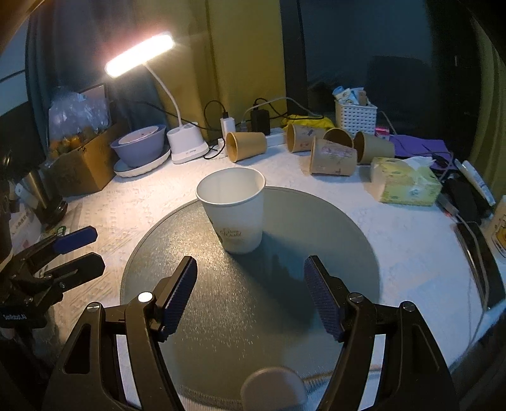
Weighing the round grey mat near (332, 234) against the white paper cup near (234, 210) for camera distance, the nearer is the white paper cup.
